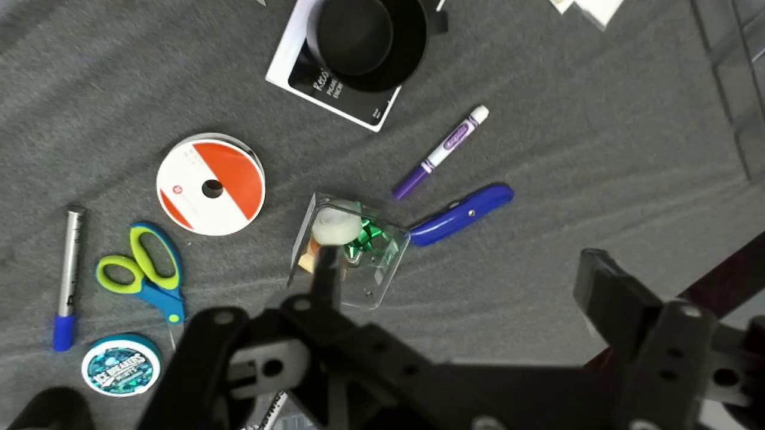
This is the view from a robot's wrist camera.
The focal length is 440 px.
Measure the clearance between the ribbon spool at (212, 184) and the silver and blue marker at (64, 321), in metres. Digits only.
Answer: 0.072
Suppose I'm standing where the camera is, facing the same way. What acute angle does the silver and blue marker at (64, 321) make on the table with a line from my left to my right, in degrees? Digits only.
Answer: 72
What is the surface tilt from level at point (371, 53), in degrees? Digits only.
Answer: 15
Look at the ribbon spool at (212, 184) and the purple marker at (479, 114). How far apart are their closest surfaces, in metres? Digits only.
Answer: 0.143
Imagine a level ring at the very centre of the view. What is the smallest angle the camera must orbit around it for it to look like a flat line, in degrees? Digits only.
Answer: 62
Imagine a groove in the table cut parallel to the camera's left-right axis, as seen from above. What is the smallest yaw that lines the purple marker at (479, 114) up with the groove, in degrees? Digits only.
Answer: 45
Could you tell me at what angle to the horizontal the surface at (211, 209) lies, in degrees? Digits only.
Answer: 2
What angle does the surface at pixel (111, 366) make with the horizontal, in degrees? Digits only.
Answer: 2
